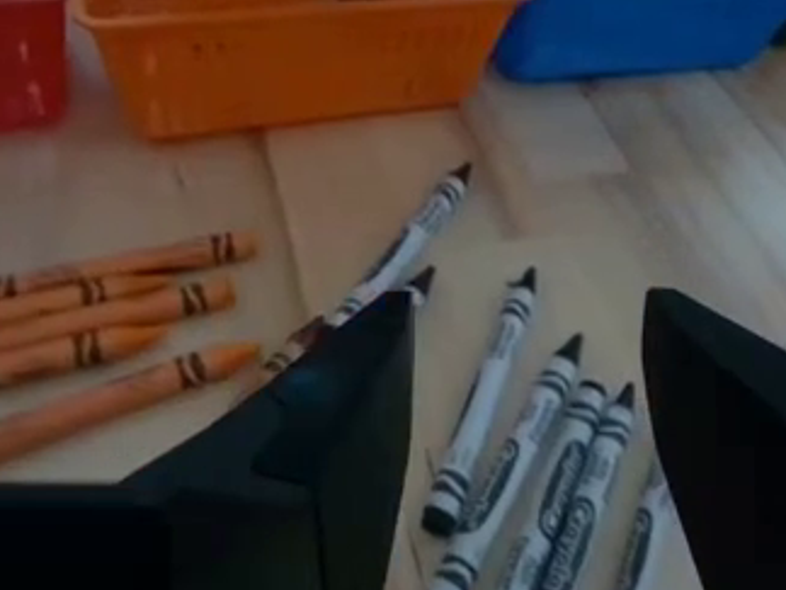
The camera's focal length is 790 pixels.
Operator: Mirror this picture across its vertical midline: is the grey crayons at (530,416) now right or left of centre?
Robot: left
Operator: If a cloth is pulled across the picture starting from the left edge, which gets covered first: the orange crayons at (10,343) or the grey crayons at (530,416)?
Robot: the orange crayons
